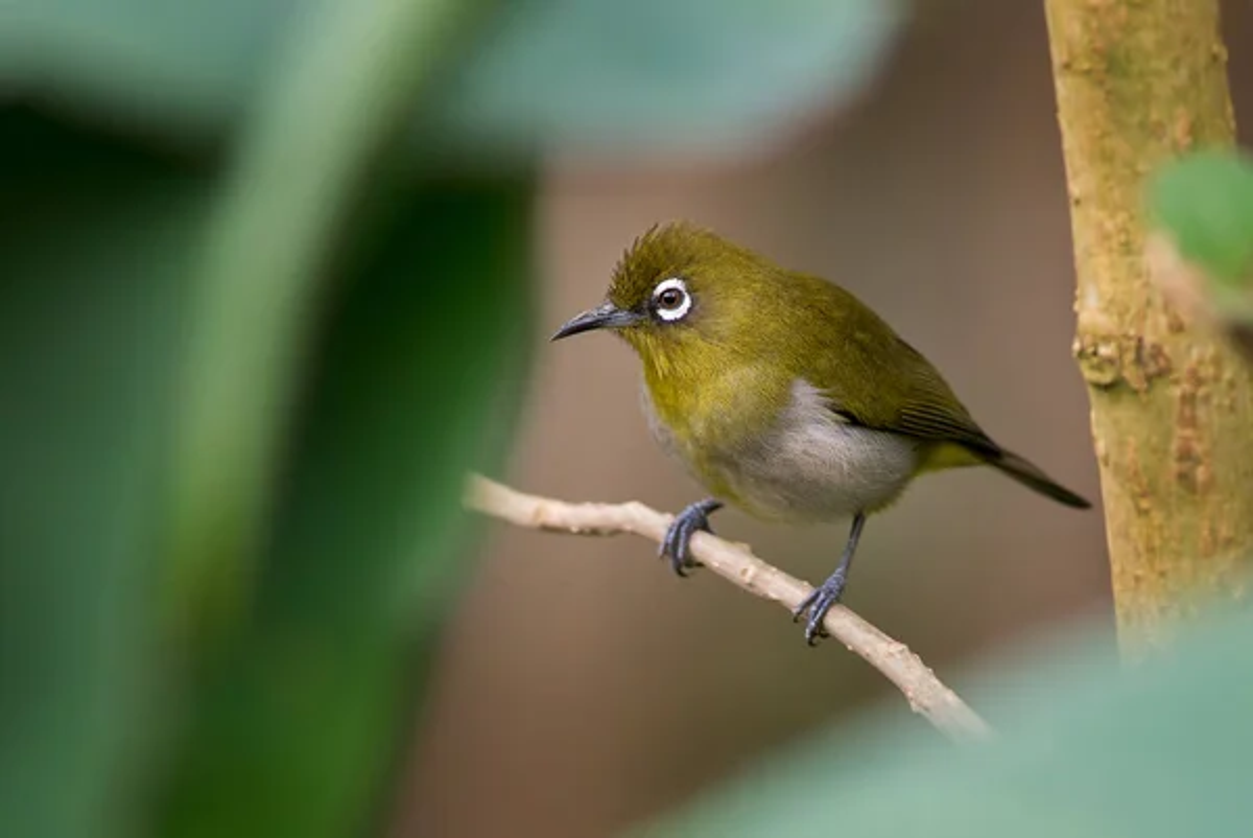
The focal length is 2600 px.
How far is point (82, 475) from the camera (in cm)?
26.0
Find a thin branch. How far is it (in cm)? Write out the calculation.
Pixel: (746, 579)
Endpoints: (475, 475), (988, 730)
Apparent size = √((988 − 475)² + (730 − 475)²) = 573 px
Real size ≈ 10.1 cm
Depth = focal length × real size / apparent size = 2600 × 10.1 / 573 = 45.8 cm
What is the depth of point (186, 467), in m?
0.25
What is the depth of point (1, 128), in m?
0.26
